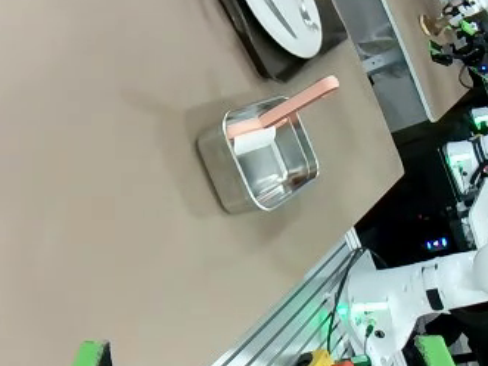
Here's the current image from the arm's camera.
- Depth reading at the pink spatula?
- 65.2 cm
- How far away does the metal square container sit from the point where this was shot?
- 73.8 cm
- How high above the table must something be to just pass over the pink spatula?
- 16.3 cm
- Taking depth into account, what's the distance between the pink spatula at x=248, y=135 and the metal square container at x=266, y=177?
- 10.1 cm
